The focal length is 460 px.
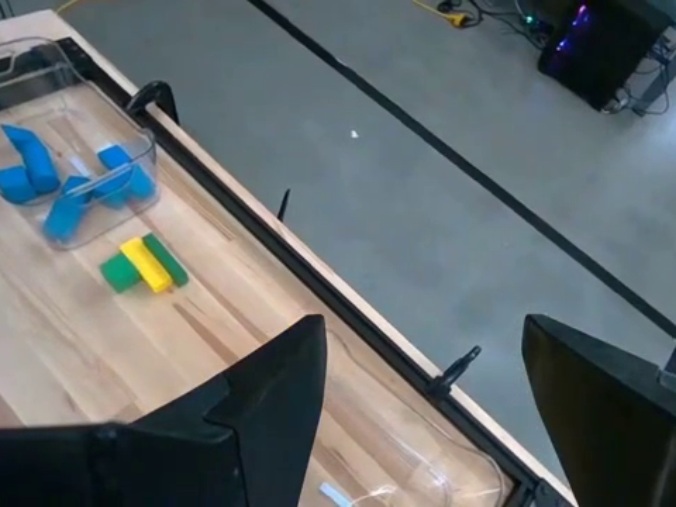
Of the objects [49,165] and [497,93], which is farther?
[497,93]

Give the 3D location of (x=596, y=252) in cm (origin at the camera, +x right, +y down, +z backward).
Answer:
(114.3, -0.3, -191.3)

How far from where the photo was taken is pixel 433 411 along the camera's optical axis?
1.803ft

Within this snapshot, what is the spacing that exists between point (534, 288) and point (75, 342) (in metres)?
1.628

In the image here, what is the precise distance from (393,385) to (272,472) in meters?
0.515

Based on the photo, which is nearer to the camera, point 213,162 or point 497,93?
point 213,162

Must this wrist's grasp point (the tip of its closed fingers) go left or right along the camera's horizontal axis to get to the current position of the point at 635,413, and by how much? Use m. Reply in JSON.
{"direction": "right", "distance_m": 0.020}

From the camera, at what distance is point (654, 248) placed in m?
1.971

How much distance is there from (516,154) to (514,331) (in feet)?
3.232

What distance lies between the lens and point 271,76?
87.08 inches

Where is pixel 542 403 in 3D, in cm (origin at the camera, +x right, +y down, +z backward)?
(4.3, 3.1, -9.2)

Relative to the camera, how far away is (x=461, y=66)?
2.520 metres

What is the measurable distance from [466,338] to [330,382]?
3.778 feet

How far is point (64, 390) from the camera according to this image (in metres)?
0.516

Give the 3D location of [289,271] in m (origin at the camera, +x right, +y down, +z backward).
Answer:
(-0.063, 0.024, -0.631)

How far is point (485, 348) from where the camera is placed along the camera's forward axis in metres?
1.587

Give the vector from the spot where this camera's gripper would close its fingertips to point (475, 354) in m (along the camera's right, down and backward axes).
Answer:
(0.150, 0.108, -0.453)

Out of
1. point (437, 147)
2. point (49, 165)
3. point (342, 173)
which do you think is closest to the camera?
point (49, 165)

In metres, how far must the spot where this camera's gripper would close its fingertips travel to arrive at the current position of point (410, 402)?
0.480

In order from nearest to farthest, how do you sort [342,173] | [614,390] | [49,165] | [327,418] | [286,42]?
1. [614,390]
2. [327,418]
3. [49,165]
4. [342,173]
5. [286,42]

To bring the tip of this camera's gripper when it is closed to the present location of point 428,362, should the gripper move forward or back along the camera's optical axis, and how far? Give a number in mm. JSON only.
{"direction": "forward", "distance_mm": 469}

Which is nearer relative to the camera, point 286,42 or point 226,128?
point 226,128

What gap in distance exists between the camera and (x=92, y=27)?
2206 millimetres

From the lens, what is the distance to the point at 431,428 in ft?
1.775

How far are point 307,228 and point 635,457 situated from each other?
1716 mm

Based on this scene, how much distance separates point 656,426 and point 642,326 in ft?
6.800

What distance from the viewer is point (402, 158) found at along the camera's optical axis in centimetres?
204.9
